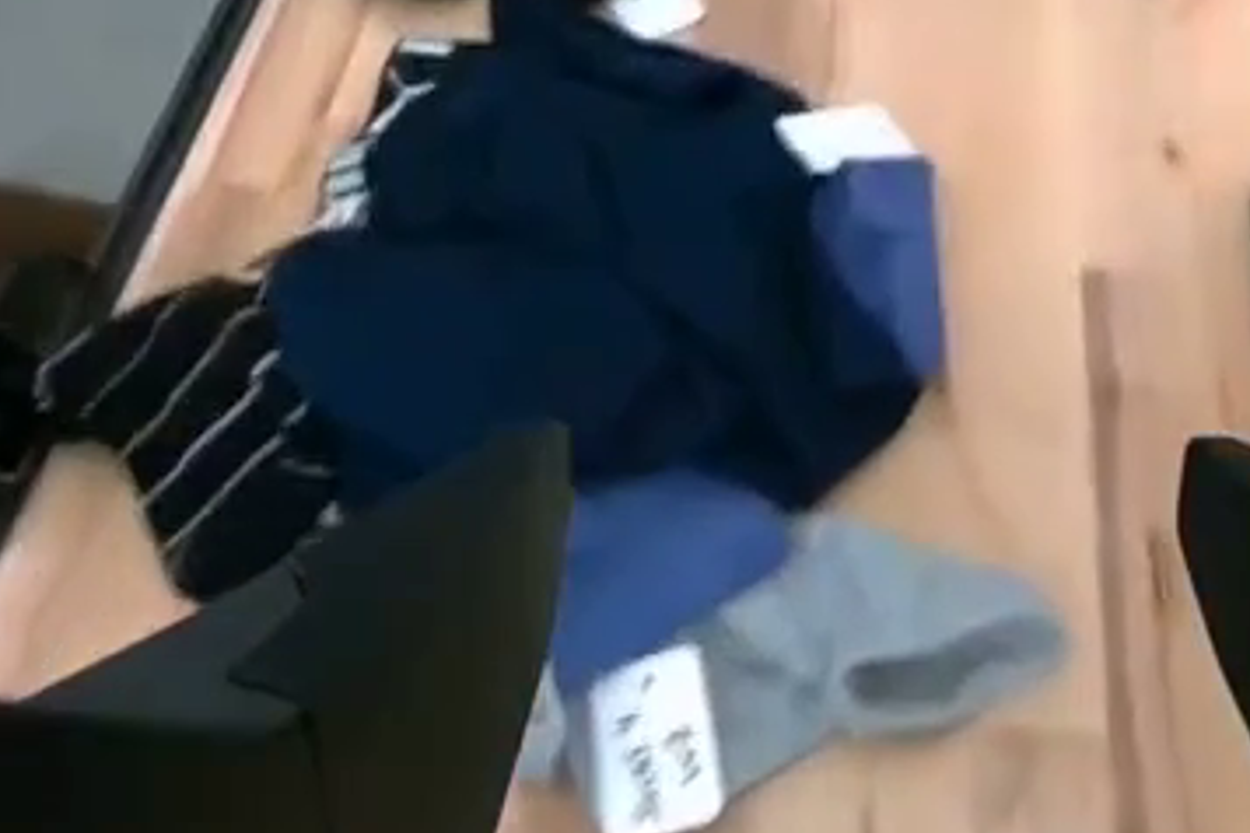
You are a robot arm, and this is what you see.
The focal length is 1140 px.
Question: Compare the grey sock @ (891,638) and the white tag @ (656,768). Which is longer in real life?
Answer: the grey sock

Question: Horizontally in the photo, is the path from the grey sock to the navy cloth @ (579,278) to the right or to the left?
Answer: left

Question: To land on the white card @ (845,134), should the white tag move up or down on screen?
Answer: up

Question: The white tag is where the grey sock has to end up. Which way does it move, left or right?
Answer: left

